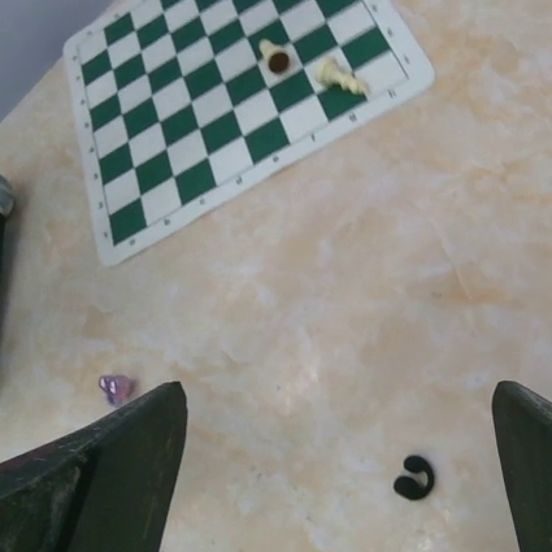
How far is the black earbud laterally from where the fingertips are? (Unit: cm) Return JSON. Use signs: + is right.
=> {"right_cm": 3.8}
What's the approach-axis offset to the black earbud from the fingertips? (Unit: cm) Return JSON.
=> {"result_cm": 6.1}
